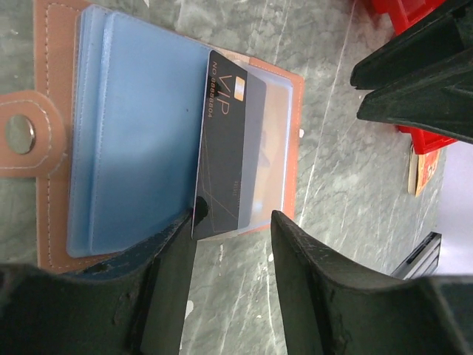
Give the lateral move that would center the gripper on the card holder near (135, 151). 0.042 metres left
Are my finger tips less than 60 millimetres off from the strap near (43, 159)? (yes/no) no
